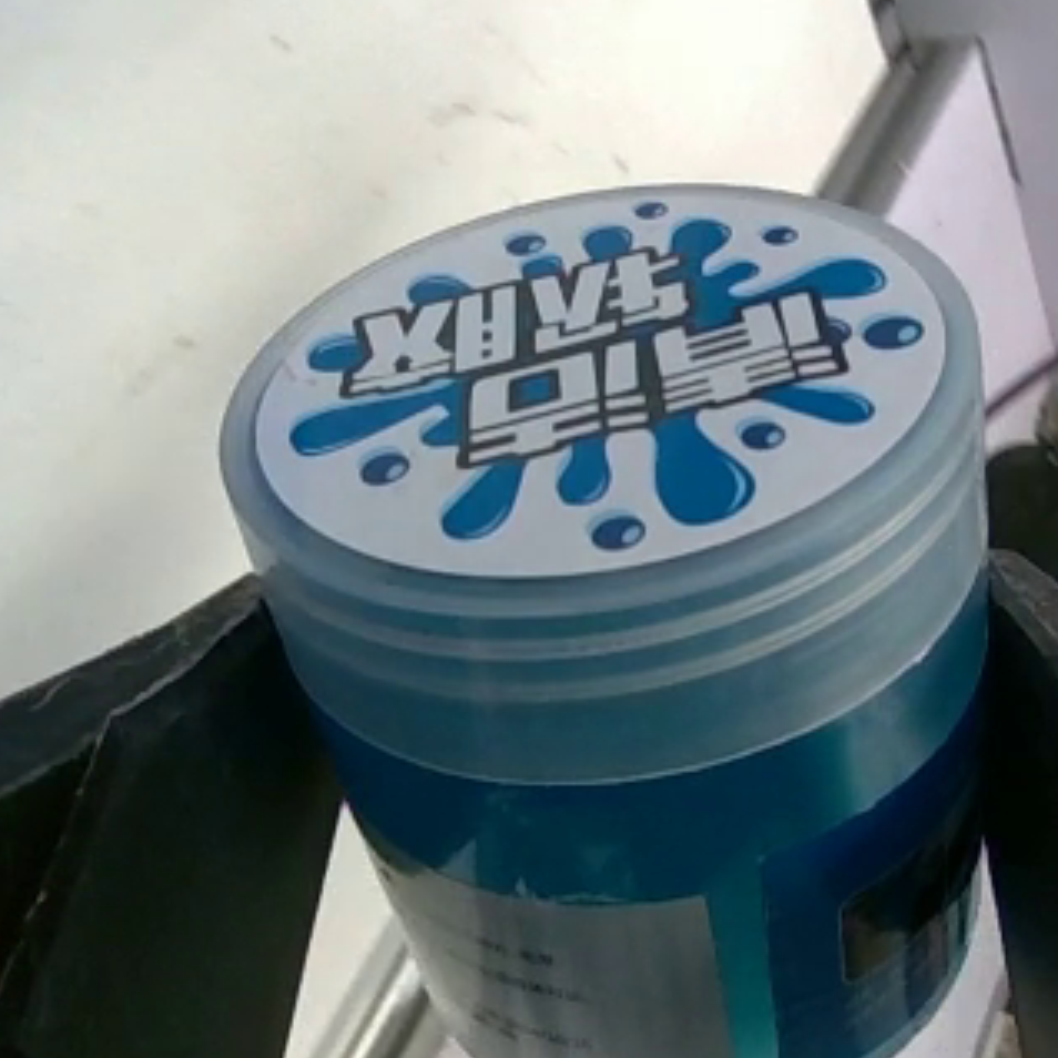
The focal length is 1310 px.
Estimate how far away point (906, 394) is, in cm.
9.7
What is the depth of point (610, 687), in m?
0.088
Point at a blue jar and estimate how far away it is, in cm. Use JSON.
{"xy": [607, 480], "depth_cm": 9.2}
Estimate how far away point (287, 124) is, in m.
0.300
